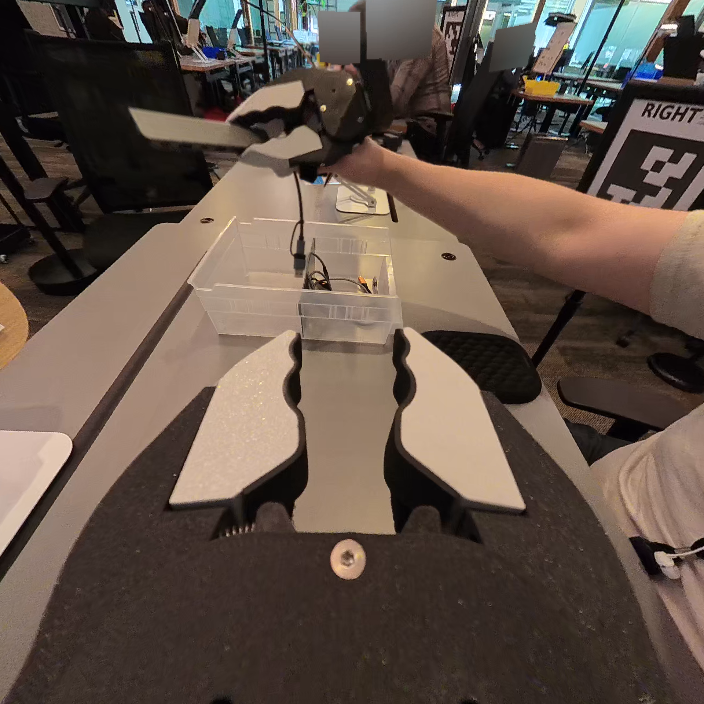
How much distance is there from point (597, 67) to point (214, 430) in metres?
7.36

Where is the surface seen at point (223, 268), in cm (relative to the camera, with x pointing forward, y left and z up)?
(48.0, 20.9, 13.6)

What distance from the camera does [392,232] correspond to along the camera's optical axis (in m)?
0.83

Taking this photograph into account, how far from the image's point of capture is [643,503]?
1.085 feet

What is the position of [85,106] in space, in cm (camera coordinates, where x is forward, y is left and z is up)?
(109.9, 99.2, 91.3)

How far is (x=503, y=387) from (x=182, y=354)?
0.46 m

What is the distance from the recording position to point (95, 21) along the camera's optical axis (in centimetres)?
218.7

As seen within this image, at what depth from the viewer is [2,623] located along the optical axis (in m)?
0.23

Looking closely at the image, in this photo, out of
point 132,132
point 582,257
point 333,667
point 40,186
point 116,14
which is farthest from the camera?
point 116,14

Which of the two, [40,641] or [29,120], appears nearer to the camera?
[40,641]

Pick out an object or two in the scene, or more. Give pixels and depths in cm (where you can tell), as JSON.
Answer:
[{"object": "black mat", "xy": [484, 362], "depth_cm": 43.6}, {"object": "loose usb cables", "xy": [328, 281]}, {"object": "hub", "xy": [190, 131], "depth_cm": 27.7}, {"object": "clear divided bin", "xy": [243, 301]}, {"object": "grey table", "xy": [114, 304], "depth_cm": 49.5}, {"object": "plug", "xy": [300, 262], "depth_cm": 49.5}]

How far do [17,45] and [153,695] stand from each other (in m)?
3.19

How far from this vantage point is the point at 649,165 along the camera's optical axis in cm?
57.9

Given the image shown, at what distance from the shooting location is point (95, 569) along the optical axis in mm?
51

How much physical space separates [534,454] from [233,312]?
42.1cm

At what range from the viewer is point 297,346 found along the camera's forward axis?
0.391 feet

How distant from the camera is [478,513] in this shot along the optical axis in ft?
0.20

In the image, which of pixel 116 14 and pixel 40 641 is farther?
pixel 116 14
